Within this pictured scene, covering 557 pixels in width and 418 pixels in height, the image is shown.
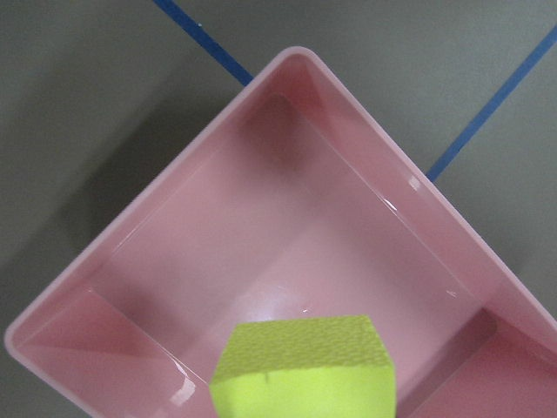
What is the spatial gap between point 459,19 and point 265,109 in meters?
0.17

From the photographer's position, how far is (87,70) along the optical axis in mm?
305

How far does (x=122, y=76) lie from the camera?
30.8 centimetres

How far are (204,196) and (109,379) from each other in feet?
0.48

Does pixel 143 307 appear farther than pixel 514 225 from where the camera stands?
No

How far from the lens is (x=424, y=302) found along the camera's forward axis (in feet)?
1.19

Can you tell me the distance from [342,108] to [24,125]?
9.46 inches

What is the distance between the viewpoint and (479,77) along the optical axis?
0.34 metres

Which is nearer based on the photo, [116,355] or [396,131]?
[116,355]

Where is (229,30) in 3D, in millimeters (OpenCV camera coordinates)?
(-38, -138, 311)

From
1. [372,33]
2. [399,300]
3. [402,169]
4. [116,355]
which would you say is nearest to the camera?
[402,169]

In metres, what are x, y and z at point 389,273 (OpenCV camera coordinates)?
(0.097, 0.055, 0.354)

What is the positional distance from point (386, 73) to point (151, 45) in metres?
0.19

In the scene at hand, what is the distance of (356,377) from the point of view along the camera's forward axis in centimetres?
11.3

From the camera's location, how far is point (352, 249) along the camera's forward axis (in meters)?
0.35

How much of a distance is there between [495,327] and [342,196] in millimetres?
193

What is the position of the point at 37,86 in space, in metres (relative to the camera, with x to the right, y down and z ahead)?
(-0.182, -0.094, 0.304)

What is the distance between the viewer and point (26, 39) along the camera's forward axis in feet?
0.98

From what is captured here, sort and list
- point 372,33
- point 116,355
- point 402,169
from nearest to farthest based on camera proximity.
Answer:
point 402,169 < point 116,355 < point 372,33

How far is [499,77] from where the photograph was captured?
339 millimetres

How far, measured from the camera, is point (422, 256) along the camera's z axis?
1.165 ft

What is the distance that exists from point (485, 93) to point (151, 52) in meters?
0.27

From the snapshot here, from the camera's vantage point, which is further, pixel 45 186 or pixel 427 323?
pixel 427 323
